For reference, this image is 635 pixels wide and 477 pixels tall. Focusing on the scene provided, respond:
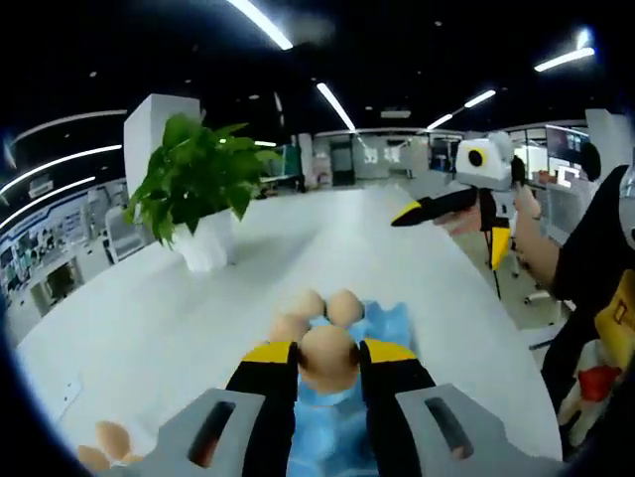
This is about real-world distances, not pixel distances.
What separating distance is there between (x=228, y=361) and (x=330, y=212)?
2.400ft

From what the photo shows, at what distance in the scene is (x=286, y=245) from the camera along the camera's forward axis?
0.553m

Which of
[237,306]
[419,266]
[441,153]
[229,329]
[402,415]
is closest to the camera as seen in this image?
[402,415]

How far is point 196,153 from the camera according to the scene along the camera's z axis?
31.4 centimetres

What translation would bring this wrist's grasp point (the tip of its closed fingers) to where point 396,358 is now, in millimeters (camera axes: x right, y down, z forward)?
(34, 0, -46)

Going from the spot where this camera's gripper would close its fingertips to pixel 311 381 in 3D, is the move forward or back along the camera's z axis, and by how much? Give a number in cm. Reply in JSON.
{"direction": "back", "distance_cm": 2.4}

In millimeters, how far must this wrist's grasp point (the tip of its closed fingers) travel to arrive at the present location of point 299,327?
81

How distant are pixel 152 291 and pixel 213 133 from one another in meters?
0.377

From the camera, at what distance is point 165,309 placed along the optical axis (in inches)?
11.65

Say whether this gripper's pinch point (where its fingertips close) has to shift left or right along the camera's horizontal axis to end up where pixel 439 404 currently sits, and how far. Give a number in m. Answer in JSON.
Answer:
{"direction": "right", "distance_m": 0.040}

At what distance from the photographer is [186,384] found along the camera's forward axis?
0.160 m

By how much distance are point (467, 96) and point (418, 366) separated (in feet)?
17.281

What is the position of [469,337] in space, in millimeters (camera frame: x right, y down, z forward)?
(175, 114, 191)

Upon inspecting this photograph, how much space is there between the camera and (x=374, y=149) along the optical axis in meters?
5.258

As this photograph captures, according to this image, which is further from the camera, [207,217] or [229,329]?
[207,217]

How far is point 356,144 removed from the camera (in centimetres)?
531.4

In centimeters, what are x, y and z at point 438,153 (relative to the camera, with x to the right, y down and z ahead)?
(304.9, -238.5, 471.6)

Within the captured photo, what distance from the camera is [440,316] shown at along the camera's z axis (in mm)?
239

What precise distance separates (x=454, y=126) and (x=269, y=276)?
6.510 m

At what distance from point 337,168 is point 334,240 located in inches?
217.24

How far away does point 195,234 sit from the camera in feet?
1.311

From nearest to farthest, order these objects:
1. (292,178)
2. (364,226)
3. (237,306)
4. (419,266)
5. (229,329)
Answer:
(229,329) → (237,306) → (419,266) → (364,226) → (292,178)

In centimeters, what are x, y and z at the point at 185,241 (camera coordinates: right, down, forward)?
(-32.0, -0.1, 40.8)

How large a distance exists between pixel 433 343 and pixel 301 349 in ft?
0.577

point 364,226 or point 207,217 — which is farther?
point 364,226

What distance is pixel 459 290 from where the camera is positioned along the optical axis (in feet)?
0.918

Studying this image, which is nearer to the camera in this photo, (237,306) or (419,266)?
(237,306)
